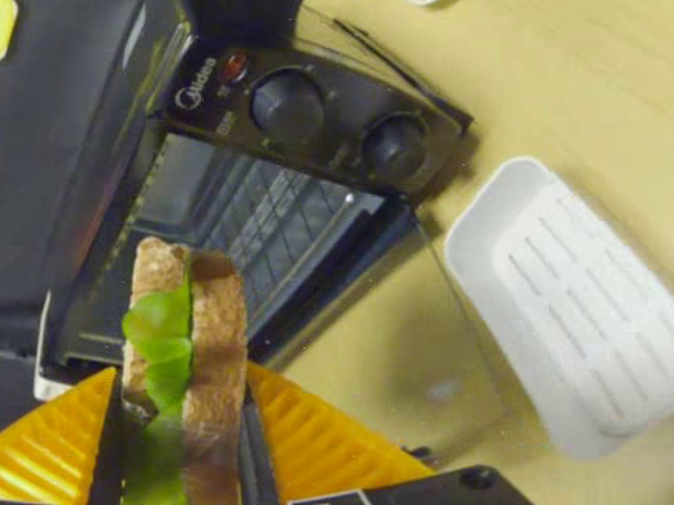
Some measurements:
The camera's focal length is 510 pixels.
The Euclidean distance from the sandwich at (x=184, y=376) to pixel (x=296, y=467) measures 3.9 cm.
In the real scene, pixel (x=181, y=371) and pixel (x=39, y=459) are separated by 4.2 cm, point to point.
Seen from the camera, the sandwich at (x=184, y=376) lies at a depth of 11.4 cm.
